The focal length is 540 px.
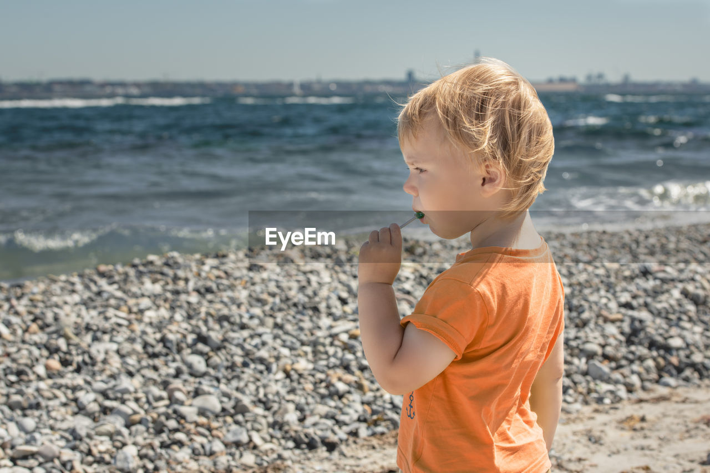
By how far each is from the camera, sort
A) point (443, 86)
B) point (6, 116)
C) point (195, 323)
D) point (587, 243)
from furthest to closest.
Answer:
point (6, 116), point (587, 243), point (195, 323), point (443, 86)

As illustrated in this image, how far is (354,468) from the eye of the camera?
8.81ft

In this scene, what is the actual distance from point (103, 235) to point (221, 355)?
464cm

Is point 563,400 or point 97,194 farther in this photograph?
point 97,194

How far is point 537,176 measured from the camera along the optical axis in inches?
50.9

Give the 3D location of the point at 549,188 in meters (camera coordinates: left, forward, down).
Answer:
(-4.27, 11.92, -1.06)

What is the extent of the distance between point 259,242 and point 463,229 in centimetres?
608

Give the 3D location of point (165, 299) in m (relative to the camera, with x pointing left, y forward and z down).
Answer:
(1.50, 4.31, 0.50)

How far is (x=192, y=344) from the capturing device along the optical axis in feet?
12.0

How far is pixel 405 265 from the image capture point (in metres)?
5.26

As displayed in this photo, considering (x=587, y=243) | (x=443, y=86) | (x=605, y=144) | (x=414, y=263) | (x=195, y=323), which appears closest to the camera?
(x=443, y=86)

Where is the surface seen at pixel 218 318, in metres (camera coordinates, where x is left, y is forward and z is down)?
(1.00, 3.98, 0.60)

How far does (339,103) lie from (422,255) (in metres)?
49.7

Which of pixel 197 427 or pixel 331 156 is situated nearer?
pixel 197 427

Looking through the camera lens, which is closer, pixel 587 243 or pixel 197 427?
pixel 197 427

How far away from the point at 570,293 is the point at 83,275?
14.6ft

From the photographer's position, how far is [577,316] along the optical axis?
13.7ft

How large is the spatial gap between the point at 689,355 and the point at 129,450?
11.7 feet

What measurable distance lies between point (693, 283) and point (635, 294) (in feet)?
2.22

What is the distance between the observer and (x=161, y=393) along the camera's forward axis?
3156mm

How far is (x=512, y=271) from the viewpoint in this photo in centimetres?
124

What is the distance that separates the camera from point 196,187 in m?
10.9

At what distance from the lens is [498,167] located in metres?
1.23
